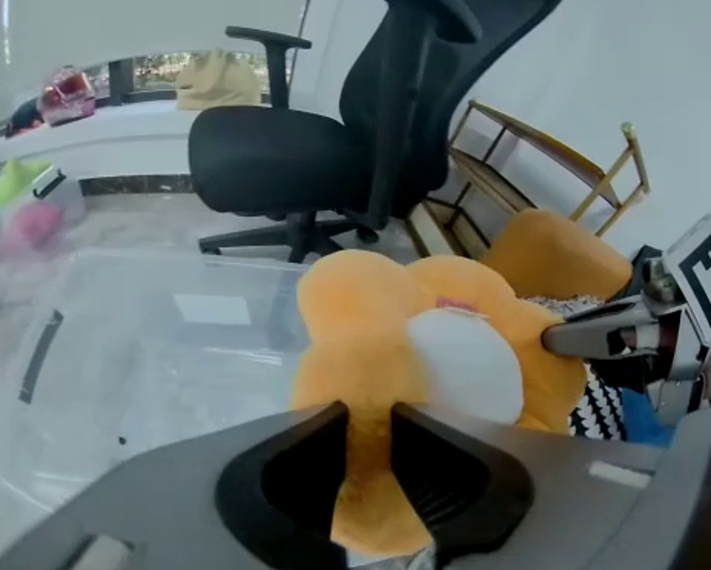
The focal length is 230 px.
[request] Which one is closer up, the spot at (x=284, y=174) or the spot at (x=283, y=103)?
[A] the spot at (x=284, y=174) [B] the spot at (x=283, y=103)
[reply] A
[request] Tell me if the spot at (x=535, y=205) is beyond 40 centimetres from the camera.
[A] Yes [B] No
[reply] A
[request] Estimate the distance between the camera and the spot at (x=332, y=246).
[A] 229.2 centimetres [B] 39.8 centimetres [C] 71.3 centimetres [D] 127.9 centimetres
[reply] C
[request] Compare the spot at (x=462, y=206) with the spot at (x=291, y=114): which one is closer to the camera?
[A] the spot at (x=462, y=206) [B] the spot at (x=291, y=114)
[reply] B
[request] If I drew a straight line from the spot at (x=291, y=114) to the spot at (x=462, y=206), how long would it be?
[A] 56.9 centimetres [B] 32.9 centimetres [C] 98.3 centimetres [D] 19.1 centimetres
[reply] C
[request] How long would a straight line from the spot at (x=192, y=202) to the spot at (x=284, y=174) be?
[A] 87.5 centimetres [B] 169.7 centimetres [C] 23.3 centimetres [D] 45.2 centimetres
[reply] A
